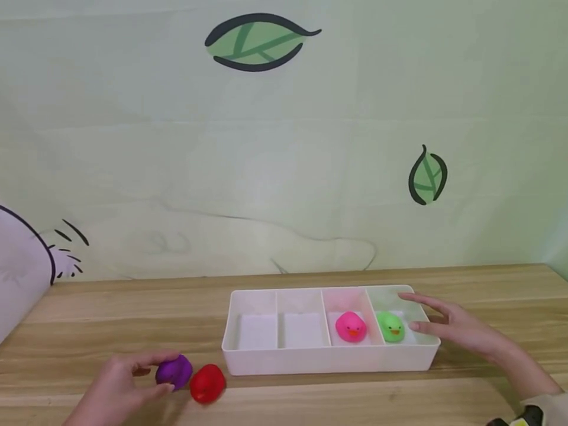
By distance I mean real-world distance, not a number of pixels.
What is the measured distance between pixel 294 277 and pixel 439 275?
285 millimetres

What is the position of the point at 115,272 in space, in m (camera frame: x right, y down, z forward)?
(-0.343, 0.135, 0.616)

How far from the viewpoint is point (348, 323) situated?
0.465 meters

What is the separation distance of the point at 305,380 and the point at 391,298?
0.196m

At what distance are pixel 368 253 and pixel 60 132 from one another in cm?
54.8

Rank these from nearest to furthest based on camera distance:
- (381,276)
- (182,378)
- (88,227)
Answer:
1. (182,378)
2. (88,227)
3. (381,276)

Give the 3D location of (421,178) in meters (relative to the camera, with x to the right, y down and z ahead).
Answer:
(0.221, -0.061, 0.498)

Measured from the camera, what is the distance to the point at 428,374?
433mm

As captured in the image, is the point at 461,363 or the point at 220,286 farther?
the point at 220,286

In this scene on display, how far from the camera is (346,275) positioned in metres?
0.626

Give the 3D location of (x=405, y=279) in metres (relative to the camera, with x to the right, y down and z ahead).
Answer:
(0.236, 0.143, 0.598)

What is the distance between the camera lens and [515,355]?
1.179ft

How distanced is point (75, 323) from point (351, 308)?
47.6 centimetres

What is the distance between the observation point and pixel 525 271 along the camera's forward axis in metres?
0.598

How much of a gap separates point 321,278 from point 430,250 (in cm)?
21.8

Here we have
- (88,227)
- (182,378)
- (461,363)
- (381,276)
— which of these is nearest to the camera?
(182,378)

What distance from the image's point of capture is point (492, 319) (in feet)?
1.679

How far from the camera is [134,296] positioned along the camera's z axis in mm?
585

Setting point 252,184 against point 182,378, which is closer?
point 182,378

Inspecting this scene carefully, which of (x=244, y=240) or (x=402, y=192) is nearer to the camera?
(x=402, y=192)

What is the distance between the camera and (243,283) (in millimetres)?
621

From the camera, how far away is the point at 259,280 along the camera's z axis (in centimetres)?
62.6

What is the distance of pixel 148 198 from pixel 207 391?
32.8 cm
